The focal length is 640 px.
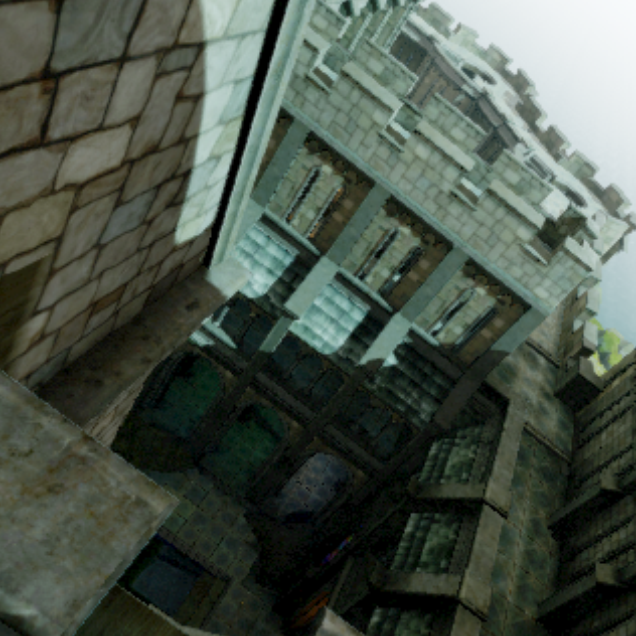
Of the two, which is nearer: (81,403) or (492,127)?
(81,403)

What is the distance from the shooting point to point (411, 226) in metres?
20.8

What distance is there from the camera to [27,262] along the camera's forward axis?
129 inches

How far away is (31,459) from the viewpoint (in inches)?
100

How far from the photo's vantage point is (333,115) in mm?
19977

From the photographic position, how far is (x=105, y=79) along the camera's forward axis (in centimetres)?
277

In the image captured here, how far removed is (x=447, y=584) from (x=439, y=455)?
616cm

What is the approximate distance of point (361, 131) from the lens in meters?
19.8

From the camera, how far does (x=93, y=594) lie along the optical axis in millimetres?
2357

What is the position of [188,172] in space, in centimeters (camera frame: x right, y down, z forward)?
(-81, -93, 428)

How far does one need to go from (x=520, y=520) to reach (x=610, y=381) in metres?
8.09

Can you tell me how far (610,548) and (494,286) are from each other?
8.62 meters

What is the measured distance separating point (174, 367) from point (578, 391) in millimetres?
16255

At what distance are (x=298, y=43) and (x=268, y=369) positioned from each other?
2067cm

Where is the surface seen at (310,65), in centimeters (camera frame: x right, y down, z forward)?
(-10, -752, 1956)

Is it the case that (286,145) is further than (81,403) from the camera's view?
Yes

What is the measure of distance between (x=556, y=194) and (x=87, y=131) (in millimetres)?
44055

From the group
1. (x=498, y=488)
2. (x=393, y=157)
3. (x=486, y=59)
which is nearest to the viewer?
(x=498, y=488)

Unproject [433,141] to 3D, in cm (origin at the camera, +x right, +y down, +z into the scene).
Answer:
(353, -523, 1902)

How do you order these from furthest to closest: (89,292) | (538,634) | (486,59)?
(486,59) > (538,634) > (89,292)

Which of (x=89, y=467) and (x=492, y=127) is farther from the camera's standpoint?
(x=492, y=127)

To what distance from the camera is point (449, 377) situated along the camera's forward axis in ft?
74.8

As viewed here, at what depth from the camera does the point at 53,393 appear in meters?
4.70
